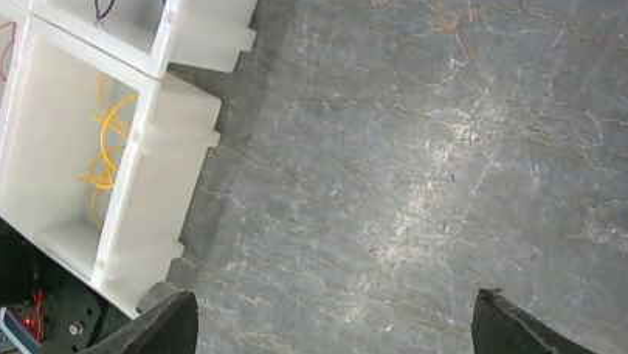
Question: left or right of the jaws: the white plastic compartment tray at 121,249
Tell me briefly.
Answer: The white plastic compartment tray at 121,249? left.

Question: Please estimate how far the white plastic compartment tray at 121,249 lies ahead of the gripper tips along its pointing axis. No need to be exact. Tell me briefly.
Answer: The white plastic compartment tray at 121,249: 162 millimeters.

